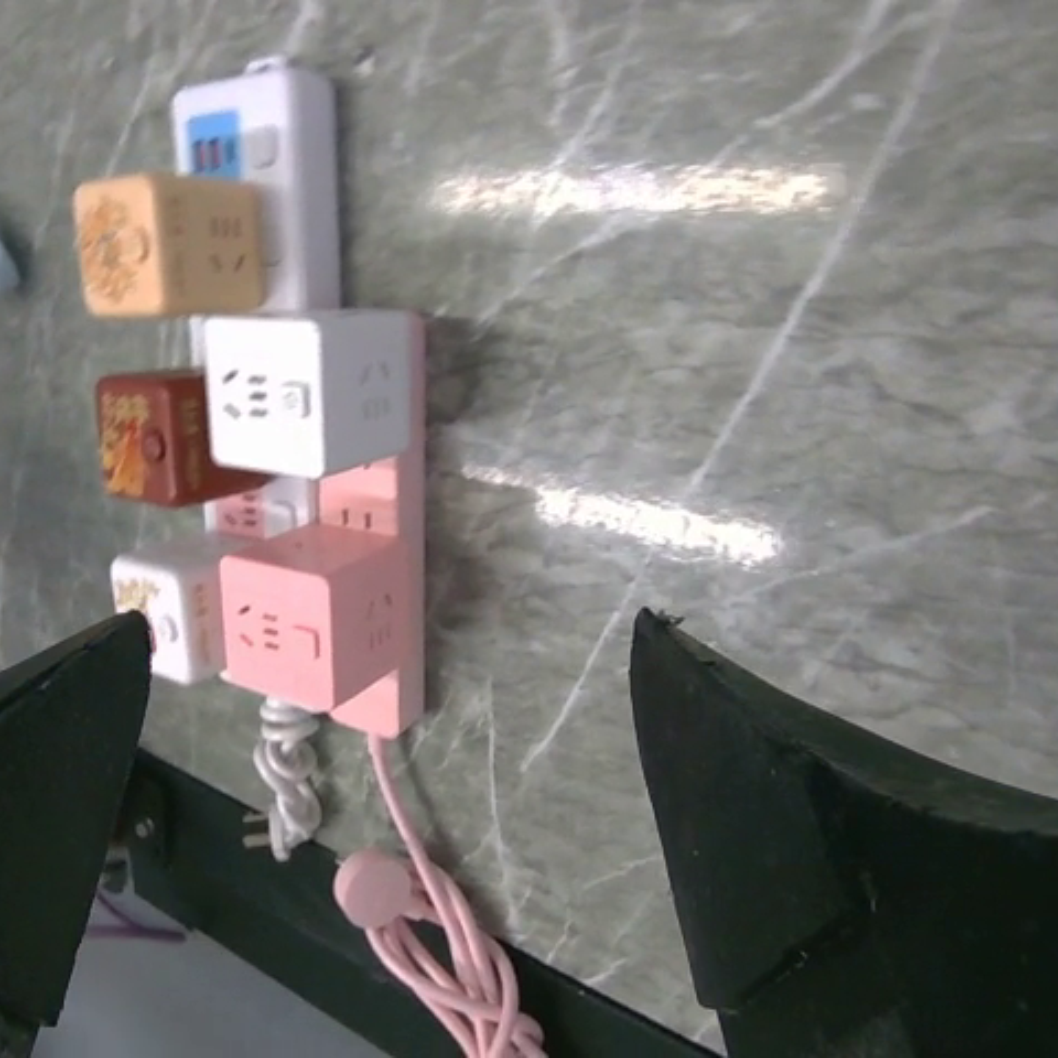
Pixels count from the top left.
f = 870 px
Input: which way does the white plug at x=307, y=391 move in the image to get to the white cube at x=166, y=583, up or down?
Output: down
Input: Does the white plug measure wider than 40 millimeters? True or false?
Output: True
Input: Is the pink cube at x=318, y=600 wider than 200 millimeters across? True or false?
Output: False
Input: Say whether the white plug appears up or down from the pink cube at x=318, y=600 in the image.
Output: up
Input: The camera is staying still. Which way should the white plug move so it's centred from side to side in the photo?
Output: right
